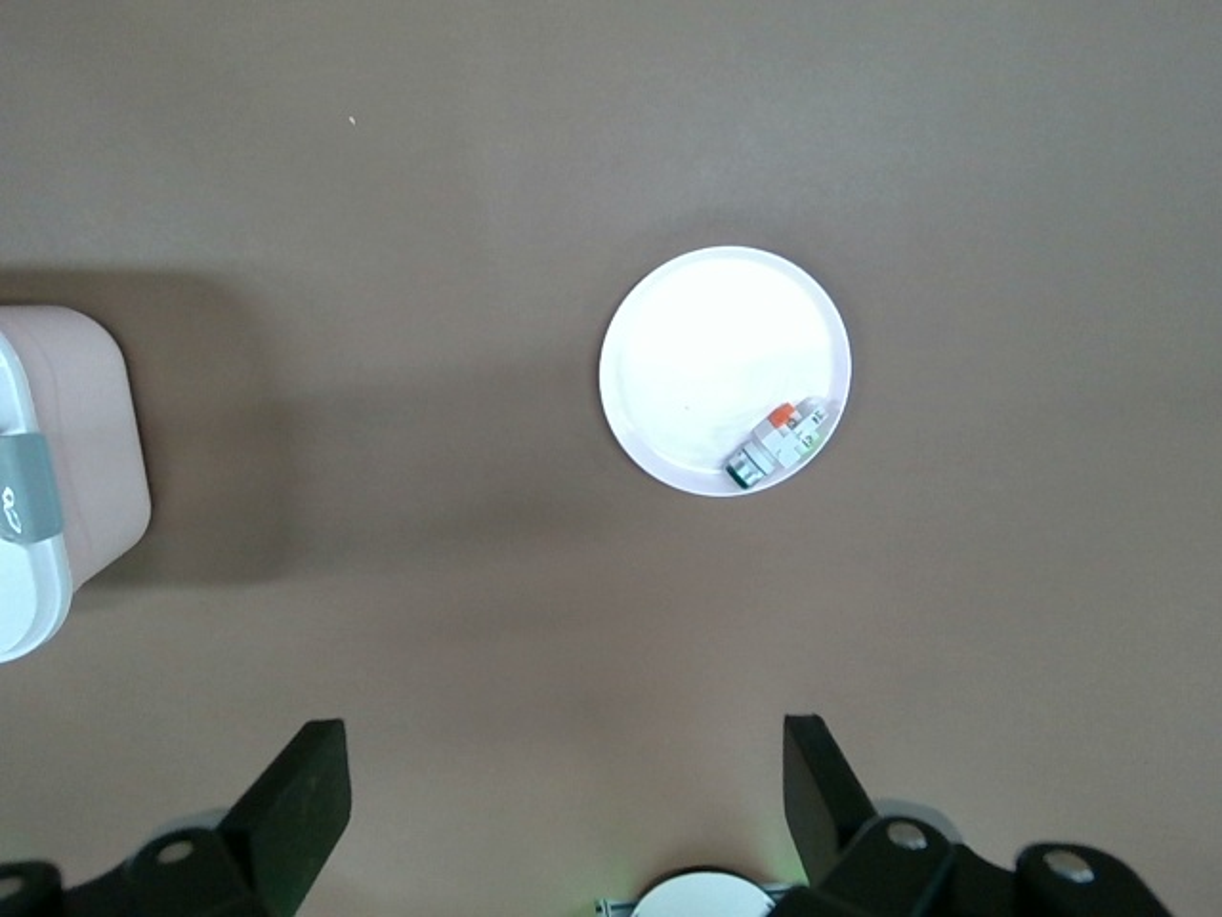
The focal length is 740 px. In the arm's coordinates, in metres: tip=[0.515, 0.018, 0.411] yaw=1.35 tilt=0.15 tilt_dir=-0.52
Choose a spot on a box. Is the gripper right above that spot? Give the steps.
Box: pixel (48, 497)
Going straight down, the gripper lands at: (618, 403)
Offset right in the image ≈ -0.335 m
Offset up in the image ≈ -0.028 m
Image right, in the arm's axes = (cos(yaw), sin(yaw)) = (cos(1.35), sin(1.35)) = (0.219, 0.976)
Image up, in the arm's axes = (-sin(yaw), cos(yaw)) = (-0.976, 0.219)
Move = offset right × image right + offset up × image up = -0.335 × (0.219, 0.976) + (-0.028) × (-0.976, 0.219) = (-0.046, -0.333) m
Goal = tip + move = (0.515, 0.018) + (-0.046, -0.333) = (0.469, -0.315) m
Length of the move = √((-0.046)² + (-0.333)²) = 0.336 m
Lined up (within 0.02 m)? 0.336 ≥ 0.02, so no
